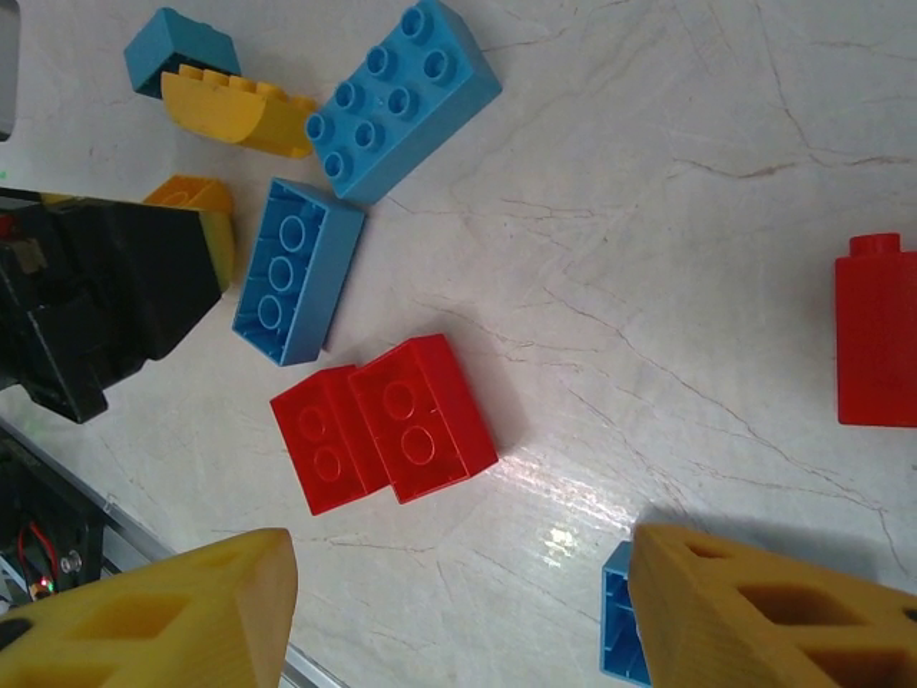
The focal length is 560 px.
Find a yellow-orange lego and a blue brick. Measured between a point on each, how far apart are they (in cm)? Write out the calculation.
Yellow-orange lego: at (239, 111), depth ≈ 20.1 cm
Blue brick: at (416, 89), depth ≈ 17.5 cm
Difference in the image plane ≈ 6.5 cm
Depth difference = 20.1 - 17.5 = 2.6 cm
Distance = sqrt(difference in the image plane^2 + depth difference^2) = sqrt(6.5^2 + 2.6^2) = 7.0 cm
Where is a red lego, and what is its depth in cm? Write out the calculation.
Location: (877, 278)
Edges: (876, 235), (876, 424)
Span in the image = 424 - 235 = 189 px
True span ≈ 4.2 cm
Depth = focal length * true span / span in the image = 560 * 4.2 / 189 = 12.4 cm
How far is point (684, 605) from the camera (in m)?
0.073
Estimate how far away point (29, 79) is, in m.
0.342
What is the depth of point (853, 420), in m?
0.127
